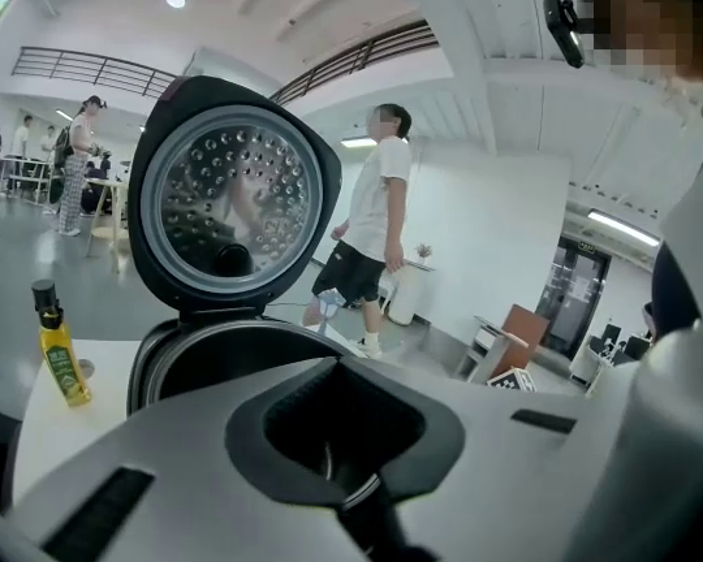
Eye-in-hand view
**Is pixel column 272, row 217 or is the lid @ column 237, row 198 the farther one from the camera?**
pixel column 272, row 217

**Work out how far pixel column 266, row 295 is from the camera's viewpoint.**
about 28.5cm

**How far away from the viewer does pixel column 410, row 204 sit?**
about 269.9cm

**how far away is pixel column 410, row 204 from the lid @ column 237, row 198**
about 288.4cm

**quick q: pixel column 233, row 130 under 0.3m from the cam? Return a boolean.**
true

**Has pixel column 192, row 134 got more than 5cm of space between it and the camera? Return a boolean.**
true

